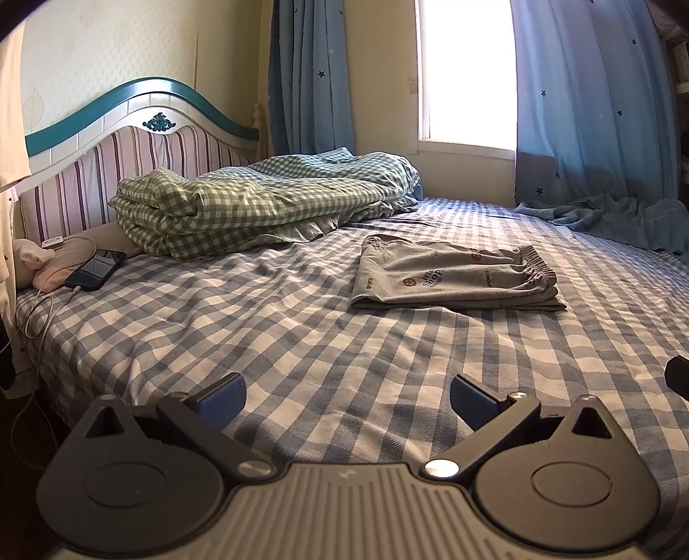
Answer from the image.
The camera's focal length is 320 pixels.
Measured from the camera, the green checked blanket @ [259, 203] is 59.5 centimeters away.
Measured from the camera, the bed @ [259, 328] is 29.8 centimeters away.
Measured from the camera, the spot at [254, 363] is 25.1 centimeters away.
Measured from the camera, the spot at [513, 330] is 31.5 centimeters away.
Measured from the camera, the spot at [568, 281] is 46.2 centimeters away.
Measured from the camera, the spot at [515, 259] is 45.4 centimeters away.
